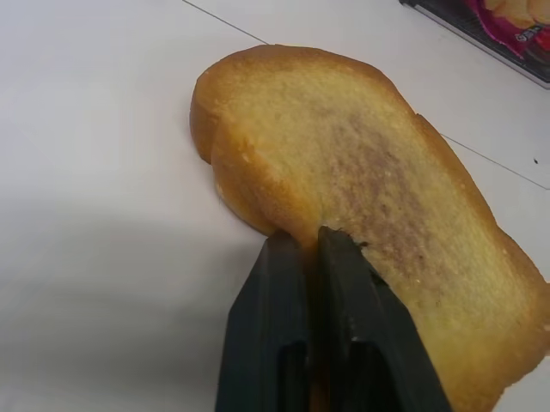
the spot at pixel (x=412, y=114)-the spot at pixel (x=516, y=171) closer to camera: the spot at pixel (x=412, y=114)
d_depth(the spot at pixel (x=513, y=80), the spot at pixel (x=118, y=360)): 24 cm
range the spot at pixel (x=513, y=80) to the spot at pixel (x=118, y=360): 39 cm
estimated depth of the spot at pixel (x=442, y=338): 10 cm
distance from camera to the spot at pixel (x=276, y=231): 9 cm
